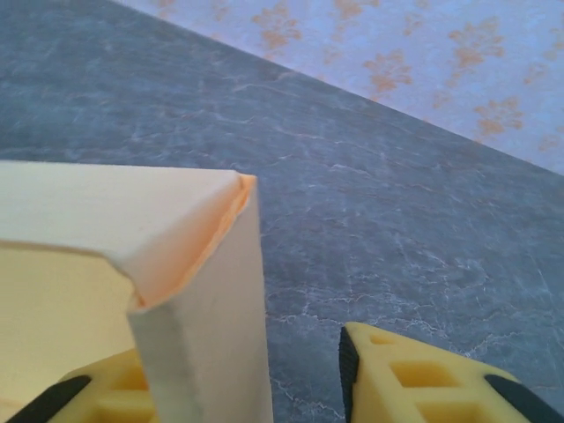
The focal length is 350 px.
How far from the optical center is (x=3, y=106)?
0.260 m

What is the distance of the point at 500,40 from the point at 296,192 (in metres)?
0.282

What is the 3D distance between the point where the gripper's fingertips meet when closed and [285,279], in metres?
0.136

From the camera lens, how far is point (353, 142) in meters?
0.357

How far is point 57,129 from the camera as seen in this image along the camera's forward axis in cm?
26.0

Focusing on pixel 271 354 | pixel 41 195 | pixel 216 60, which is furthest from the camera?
pixel 216 60

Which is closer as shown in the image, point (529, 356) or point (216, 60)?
point (529, 356)

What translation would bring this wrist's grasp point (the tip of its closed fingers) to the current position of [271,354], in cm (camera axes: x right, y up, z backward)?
(-0.8, -4.7, -10.1)

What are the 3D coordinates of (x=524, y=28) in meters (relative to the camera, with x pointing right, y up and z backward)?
(0.243, 0.183, -0.347)

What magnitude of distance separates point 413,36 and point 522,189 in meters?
0.211

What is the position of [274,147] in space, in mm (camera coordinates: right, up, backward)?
(-10, 56, -316)

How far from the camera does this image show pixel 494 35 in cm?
35.8

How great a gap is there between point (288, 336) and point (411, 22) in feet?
1.141

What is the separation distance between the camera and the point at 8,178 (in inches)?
2.90

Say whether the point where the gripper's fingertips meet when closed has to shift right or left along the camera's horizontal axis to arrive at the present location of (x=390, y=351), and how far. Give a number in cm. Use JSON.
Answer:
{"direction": "right", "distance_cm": 2.2}

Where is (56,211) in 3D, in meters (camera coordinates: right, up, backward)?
(-0.040, -0.001, -0.060)

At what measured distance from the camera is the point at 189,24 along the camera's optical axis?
423mm

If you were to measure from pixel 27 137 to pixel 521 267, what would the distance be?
41.2 cm

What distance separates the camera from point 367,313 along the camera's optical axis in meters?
0.229

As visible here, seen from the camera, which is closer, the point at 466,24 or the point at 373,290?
the point at 373,290

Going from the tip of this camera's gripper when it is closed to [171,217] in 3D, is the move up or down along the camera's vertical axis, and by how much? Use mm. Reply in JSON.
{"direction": "up", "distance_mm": 34}

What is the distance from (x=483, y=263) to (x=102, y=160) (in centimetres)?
31.6

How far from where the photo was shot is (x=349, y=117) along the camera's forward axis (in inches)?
15.24

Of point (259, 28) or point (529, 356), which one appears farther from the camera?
point (259, 28)

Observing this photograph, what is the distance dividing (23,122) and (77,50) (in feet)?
0.389

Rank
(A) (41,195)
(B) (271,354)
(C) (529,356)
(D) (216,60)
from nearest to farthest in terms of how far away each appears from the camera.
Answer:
1. (A) (41,195)
2. (B) (271,354)
3. (C) (529,356)
4. (D) (216,60)

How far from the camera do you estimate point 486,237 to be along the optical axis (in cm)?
31.4
